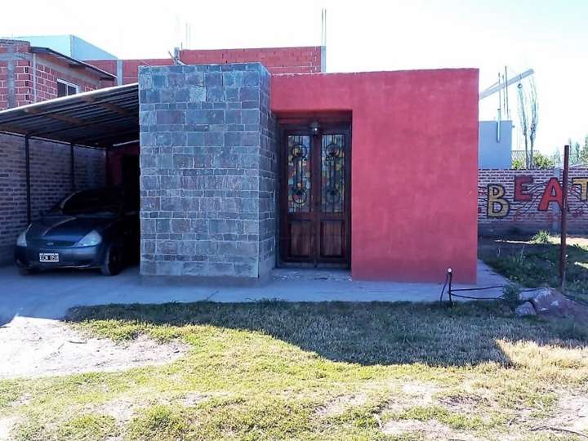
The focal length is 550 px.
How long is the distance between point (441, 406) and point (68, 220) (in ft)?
24.1

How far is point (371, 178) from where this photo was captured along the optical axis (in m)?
8.41

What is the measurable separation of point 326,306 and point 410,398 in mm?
2798

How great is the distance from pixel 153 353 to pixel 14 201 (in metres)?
6.57

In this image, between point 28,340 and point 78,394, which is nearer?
point 78,394

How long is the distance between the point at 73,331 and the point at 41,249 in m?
3.08

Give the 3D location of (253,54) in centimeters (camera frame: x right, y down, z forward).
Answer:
(-124, -511, 1675)

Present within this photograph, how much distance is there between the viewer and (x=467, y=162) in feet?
26.8

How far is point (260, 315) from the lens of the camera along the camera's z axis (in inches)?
253

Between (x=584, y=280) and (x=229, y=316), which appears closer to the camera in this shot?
(x=229, y=316)

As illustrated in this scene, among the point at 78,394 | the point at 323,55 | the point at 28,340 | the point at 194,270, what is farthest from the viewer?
the point at 323,55

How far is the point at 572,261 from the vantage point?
10.9 metres

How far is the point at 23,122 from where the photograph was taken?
9391 millimetres

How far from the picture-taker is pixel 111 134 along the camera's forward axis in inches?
458

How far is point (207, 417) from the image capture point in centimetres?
376

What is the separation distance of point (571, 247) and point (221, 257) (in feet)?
30.5

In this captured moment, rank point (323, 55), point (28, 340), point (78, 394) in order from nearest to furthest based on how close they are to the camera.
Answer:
point (78, 394), point (28, 340), point (323, 55)

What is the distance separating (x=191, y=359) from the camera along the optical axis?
4996 mm

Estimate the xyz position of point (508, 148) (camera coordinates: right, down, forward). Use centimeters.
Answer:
(860, -290, 2186)

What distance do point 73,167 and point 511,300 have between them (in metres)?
9.44

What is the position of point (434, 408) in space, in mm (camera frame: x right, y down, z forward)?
(1013, 1354, 3920)

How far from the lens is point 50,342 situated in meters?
5.73

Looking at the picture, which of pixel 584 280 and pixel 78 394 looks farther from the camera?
pixel 584 280
